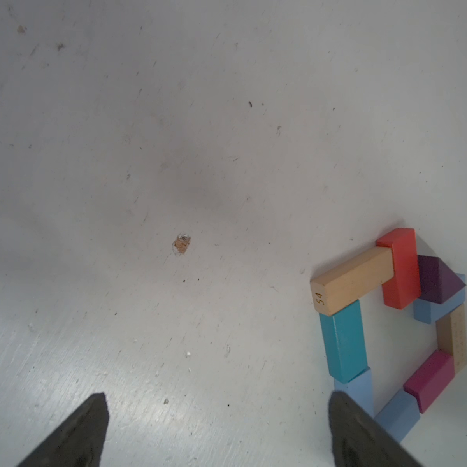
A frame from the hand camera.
> Current distance from fingertips to the heart at 352,280? Answer in mm.
Roughly 164 mm.
